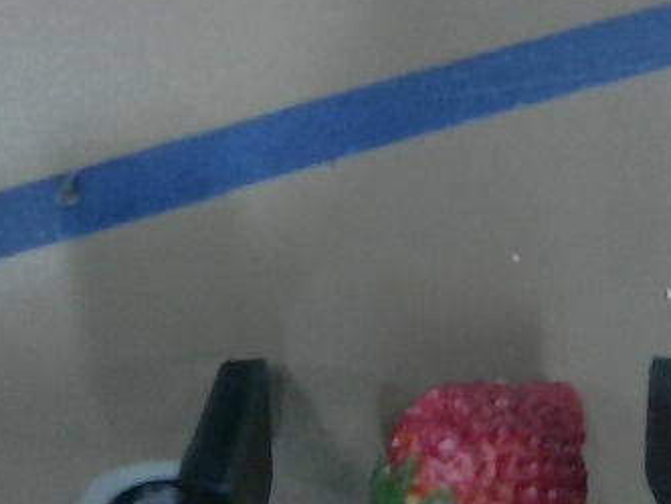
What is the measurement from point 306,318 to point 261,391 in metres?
0.01

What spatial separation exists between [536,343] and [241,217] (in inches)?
2.13

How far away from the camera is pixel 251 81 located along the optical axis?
13.7 cm

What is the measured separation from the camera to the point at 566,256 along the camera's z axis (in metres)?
0.15

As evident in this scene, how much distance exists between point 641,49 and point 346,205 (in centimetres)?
5.2

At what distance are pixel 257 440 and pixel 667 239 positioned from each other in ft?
0.24

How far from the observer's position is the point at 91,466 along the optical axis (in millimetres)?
156

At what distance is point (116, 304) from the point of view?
0.15m

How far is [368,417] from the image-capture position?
16.0 cm

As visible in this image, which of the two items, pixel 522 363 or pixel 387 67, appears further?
pixel 522 363

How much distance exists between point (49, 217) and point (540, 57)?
0.08 m

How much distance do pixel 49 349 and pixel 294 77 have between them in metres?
0.06

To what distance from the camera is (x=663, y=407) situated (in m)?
0.14

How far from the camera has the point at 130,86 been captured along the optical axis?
13.5cm

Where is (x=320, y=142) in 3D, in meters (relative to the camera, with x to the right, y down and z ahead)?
(-0.002, -0.016, 0.142)

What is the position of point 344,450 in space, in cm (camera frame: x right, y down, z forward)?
(0.2, 3.3, 16.1)

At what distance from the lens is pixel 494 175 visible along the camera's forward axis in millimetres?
147

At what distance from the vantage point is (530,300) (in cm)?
15.6

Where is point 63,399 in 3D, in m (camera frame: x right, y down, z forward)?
(-0.042, 0.023, 0.152)
